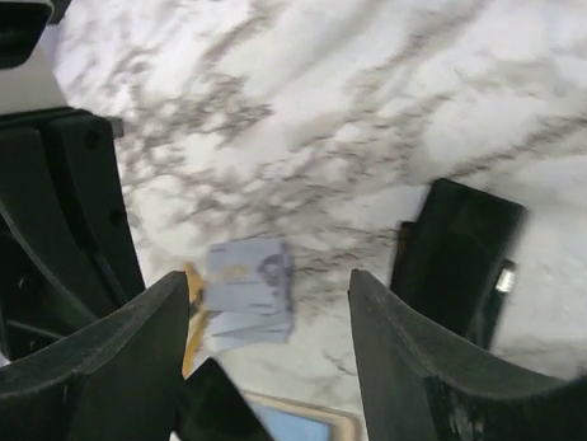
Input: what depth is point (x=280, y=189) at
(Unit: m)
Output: 0.377 m
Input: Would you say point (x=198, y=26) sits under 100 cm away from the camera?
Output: yes
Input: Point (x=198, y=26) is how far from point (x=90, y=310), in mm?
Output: 401 mm
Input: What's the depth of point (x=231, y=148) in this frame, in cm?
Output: 42.8 cm
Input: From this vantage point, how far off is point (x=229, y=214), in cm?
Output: 41.5 cm
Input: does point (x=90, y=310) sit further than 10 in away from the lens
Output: no
